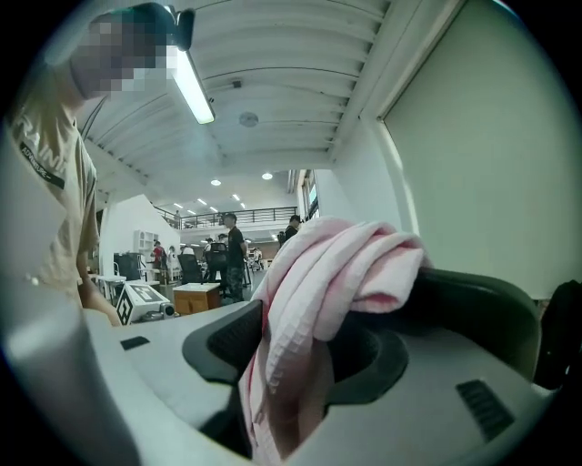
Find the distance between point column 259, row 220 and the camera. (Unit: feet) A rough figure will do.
17

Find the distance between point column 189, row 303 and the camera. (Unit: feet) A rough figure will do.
5

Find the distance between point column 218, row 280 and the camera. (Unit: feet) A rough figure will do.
7

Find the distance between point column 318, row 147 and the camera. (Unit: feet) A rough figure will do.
7

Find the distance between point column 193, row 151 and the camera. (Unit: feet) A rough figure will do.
6

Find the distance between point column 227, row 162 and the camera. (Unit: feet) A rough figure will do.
7

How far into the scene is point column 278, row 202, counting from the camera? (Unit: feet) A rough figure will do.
16

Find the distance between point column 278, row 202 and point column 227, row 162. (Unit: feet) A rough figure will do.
10

